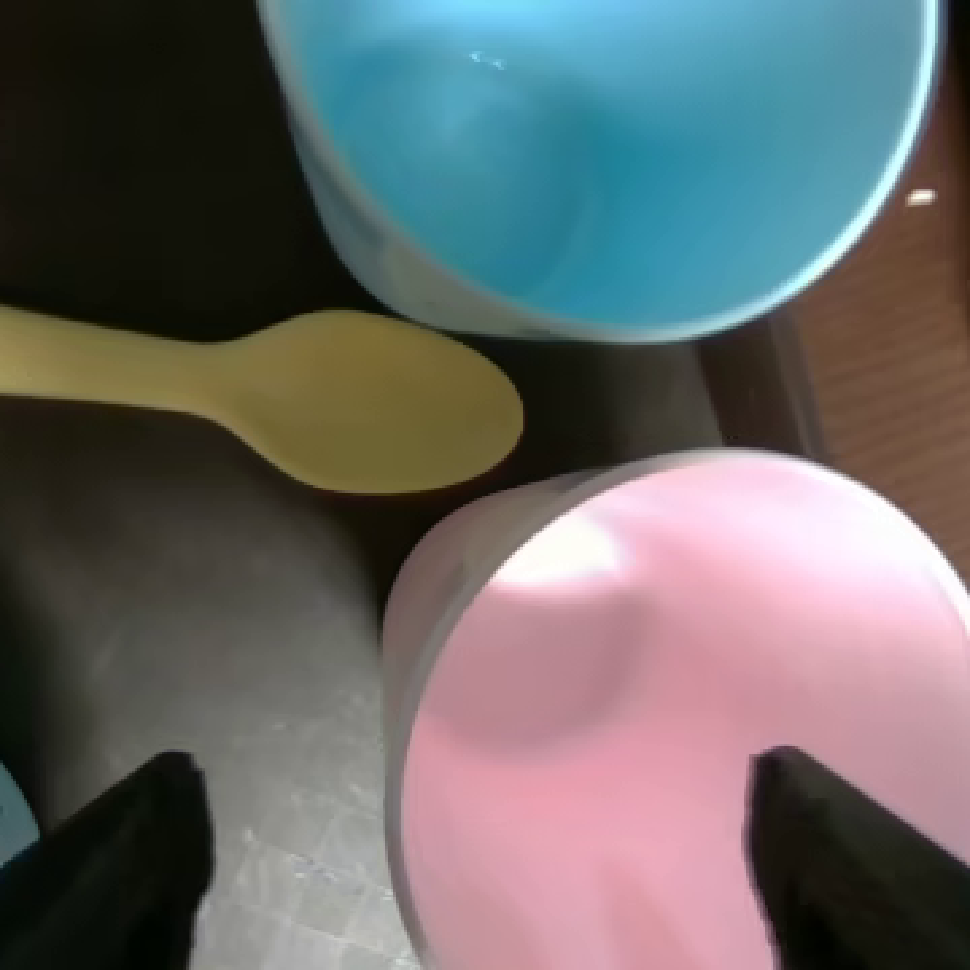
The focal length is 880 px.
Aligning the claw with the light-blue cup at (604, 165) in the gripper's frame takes 25 millimeters to the right and 54 millimeters up.
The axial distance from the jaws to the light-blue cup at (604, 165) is 99 millimeters.
